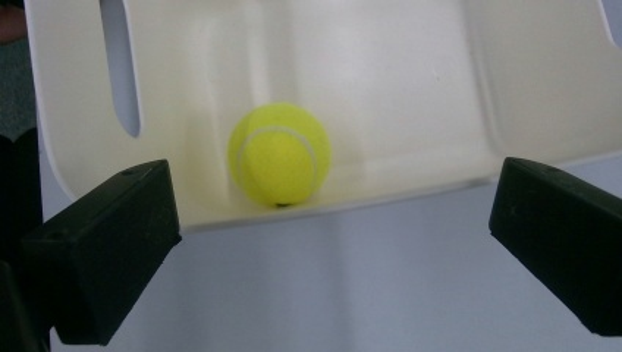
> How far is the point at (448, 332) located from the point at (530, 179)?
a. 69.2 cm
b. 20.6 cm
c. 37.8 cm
b.
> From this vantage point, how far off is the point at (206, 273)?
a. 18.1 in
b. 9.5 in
b.
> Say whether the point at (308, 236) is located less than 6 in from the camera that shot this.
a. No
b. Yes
a.
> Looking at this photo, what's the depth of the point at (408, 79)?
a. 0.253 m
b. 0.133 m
a.
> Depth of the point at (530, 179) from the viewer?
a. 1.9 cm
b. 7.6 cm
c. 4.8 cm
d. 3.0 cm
b.
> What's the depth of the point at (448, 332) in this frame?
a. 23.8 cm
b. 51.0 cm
a.
